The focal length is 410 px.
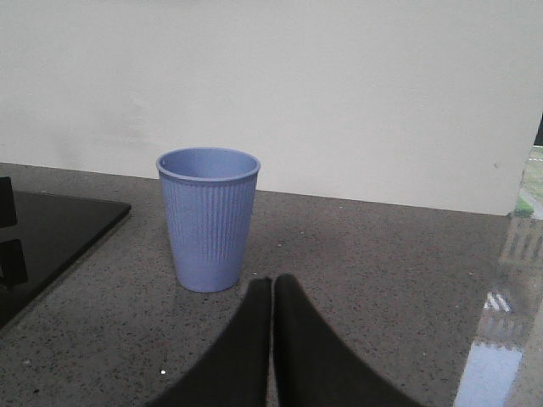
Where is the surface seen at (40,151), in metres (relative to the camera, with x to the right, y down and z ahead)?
(-0.335, -0.062, 0.598)

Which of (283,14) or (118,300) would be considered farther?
(283,14)

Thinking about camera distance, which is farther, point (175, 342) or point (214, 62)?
point (214, 62)

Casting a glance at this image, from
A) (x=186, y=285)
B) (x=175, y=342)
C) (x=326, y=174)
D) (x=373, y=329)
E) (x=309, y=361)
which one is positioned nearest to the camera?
(x=309, y=361)

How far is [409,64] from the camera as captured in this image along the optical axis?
1.626ft

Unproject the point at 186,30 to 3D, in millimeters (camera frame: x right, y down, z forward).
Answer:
(-110, -203, 518)

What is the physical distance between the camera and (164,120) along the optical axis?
1.841 ft

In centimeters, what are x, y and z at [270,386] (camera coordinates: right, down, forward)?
(-0.3, 11.8, 25.7)

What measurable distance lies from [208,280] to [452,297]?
0.21 metres

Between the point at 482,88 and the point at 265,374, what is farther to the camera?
the point at 482,88

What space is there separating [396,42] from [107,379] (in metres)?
0.45

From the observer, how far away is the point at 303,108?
534 mm

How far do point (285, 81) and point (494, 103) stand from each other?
25.0 cm

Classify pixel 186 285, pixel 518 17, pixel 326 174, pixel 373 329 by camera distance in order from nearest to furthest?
pixel 373 329, pixel 186 285, pixel 518 17, pixel 326 174

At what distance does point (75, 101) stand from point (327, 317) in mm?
447

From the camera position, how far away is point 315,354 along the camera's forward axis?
0.07 m

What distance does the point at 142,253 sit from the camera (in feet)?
1.32

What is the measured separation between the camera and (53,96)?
56.5cm

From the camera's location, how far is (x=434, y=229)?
493mm

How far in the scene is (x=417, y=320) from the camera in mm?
336

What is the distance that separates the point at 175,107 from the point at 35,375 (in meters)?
0.37

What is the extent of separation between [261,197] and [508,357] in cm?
33.0

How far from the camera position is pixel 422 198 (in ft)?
1.82
